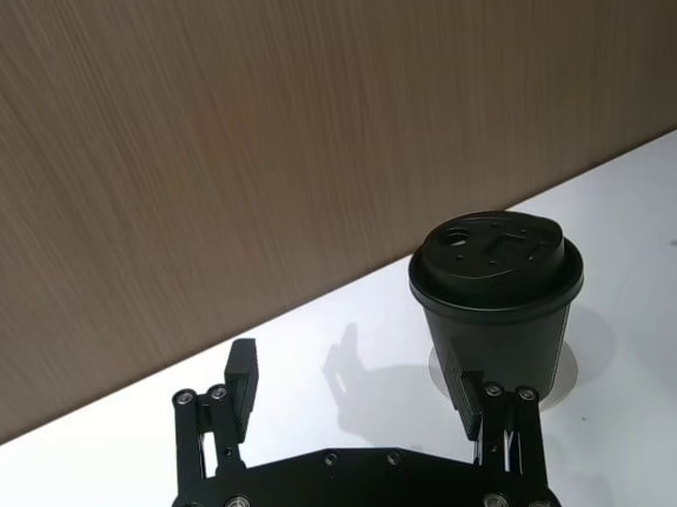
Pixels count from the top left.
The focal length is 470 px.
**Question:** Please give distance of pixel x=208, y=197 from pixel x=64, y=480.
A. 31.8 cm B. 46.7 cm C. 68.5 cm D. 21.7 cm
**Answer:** D. 21.7 cm

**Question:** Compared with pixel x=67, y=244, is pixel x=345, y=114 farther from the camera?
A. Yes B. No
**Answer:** A. Yes

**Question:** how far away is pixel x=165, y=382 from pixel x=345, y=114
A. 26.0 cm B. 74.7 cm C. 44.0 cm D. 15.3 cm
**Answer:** A. 26.0 cm

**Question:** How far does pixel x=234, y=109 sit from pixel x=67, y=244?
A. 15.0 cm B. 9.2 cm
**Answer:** A. 15.0 cm

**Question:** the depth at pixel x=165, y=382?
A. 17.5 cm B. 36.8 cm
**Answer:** B. 36.8 cm

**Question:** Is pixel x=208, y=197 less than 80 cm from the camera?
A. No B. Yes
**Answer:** B. Yes

